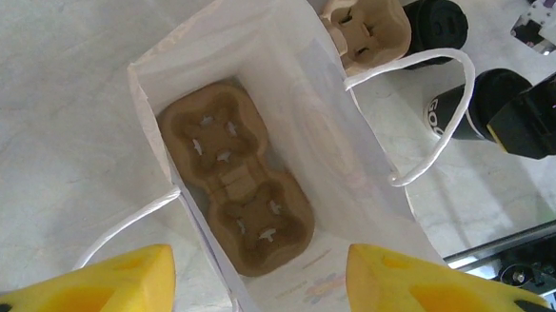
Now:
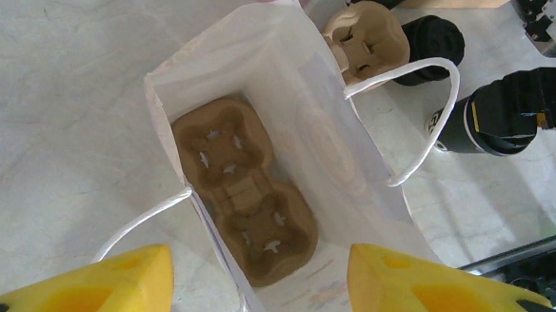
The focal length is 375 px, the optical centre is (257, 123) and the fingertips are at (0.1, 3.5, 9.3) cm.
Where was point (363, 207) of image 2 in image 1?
[362, 200]
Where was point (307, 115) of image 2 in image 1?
[304, 104]
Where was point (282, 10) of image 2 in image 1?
out of view
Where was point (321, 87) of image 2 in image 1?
[319, 76]
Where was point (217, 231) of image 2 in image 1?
[208, 228]
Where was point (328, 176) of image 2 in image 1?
[326, 167]
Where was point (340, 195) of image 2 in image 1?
[338, 186]
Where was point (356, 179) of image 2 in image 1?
[355, 171]
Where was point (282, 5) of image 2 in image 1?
out of view
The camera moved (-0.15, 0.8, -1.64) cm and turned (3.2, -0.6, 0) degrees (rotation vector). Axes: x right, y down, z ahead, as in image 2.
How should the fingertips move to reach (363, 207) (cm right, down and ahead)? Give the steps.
Same point in image 1: (362, 200)
Lens distortion: small
With the camera's turn undone = (362, 200) rotated by (-3.2, 0.6, 0) degrees = (368, 222)
Disparity in y = 222 - 207 = 15 px
Pixels from centre = 222 - 123 = 99 px
Depth = (focal length * move down - pixels from centre * move ahead) / disparity = (375 * 0.8 - 99 * (-1.64)) / 15 = (300 - (-162.36)) / 15 = 462.36 / 15 = 30.8 cm
Right of the camera = (x - centre x) * depth / focal length = (363 - 257) * 30.8 / 375 = 8.7 cm
Down from the camera = (y - centre y) * depth / focal length = (207 - 123) * 30.8 / 375 = 6.9 cm
From the fingertips = (right, down, depth) - fingertips = (8.7, 6.9, 30.8) - (0.1, 3.5, 9.3) = (8.6, 3.4, 21.5) cm
Between the fingers? no
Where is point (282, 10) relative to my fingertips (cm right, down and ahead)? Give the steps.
Same point in image 1: out of view, so can't triangulate
Depth by eye: about 24.9 cm
Right of the camera = (x - centre x) * depth / focal length = (282 - 257) * 24.9 / 375 = 1.7 cm
Down from the camera = (y - centre y) * depth / focal length = (10 - 123) * 24.9 / 375 = -7.5 cm
From the fingertips = (right, down, depth) - fingertips = (1.7, -7.5, 24.9) - (0.1, 3.5, 9.3) = (1.6, -11.0, 15.6) cm
Between the fingers? no
